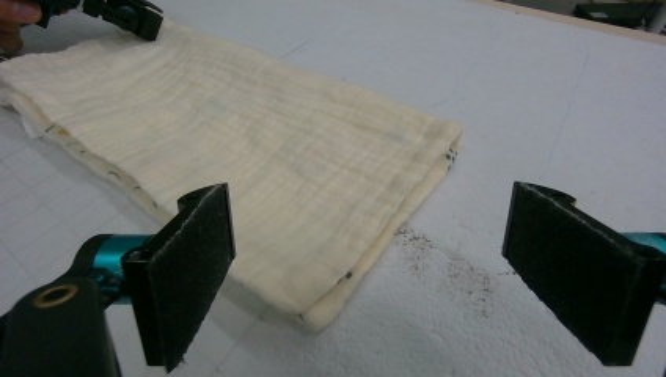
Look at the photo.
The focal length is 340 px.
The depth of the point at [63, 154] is 0.209 m.
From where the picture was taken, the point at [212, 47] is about 0.264 m away.
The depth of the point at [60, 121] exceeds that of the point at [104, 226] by 0.054 m.
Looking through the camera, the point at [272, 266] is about 0.155 m away.
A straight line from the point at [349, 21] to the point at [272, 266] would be 0.259 m long.
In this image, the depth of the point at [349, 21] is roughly 0.322 m.
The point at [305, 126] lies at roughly 0.219 m from the camera.
